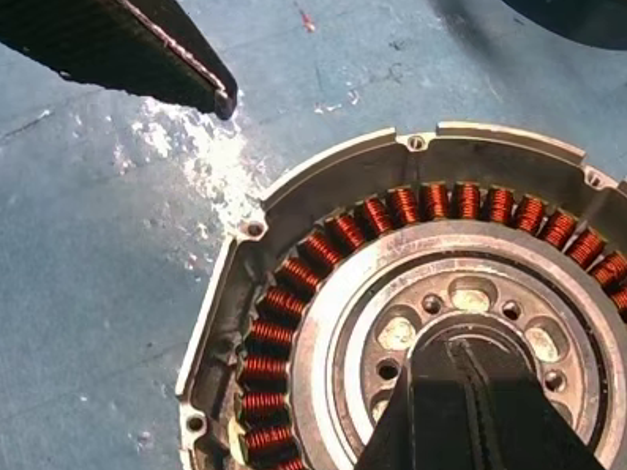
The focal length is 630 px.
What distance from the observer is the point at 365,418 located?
101 mm

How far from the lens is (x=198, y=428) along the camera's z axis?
0.333ft

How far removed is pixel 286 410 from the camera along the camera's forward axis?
0.340ft

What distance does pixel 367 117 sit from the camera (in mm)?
164

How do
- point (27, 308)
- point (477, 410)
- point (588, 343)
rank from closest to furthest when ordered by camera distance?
1. point (477, 410)
2. point (588, 343)
3. point (27, 308)

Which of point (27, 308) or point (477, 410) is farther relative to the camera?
point (27, 308)

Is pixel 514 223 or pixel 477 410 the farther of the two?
pixel 514 223

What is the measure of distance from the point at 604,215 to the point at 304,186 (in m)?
0.06

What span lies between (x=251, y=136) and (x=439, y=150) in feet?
0.19

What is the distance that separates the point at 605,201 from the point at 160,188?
0.10 metres

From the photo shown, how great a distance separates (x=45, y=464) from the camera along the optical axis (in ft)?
0.43

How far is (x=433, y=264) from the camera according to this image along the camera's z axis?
112 millimetres

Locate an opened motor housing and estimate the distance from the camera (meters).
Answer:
(240, 388), 0.107 meters

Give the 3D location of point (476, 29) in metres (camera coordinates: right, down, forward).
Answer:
(0.046, -0.058, 0.179)

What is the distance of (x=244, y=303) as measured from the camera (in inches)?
4.40

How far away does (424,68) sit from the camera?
174 mm

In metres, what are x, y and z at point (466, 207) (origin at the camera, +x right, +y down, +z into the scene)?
(0.030, -0.005, 0.120)
